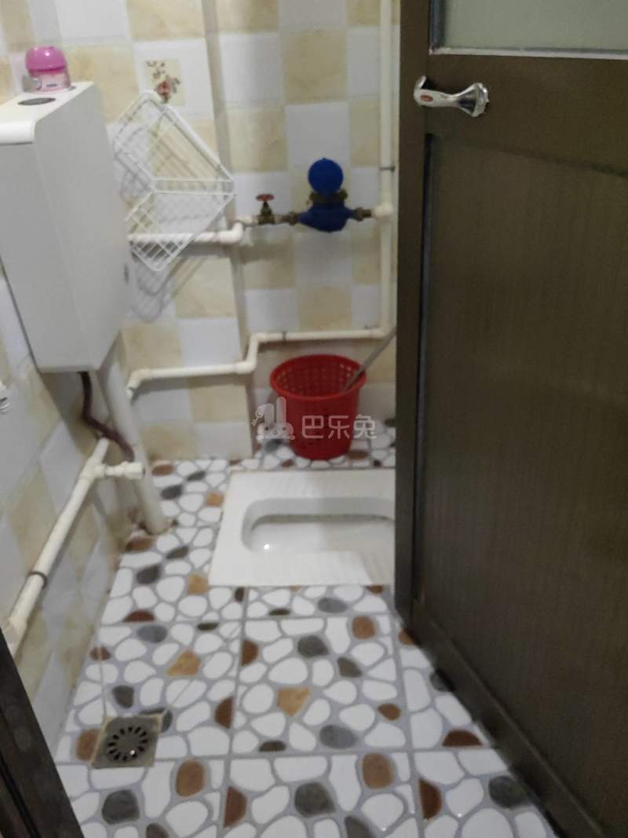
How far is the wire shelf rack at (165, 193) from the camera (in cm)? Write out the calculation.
Edge pixels: (117, 120), (213, 226)
Actual size ≈ 30.6 cm
Apparent size = √((213 − 117)² + (226 − 120)²) = 143 px
Focal length ≈ 650 px
Distance = focal length × actual size ÷ apparent size = 650 × 30.6 ÷ 143 = 139.1 cm
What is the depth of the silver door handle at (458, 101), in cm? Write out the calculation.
Edge pixels: (414, 88), (488, 102)
Actual size ≈ 8.7 cm
Apparent size = √((488 − 414)² + (102 − 88)²) = 75 px
Distance = focal length × actual size ÷ apparent size = 650 × 8.7 ÷ 75 = 75.4 cm
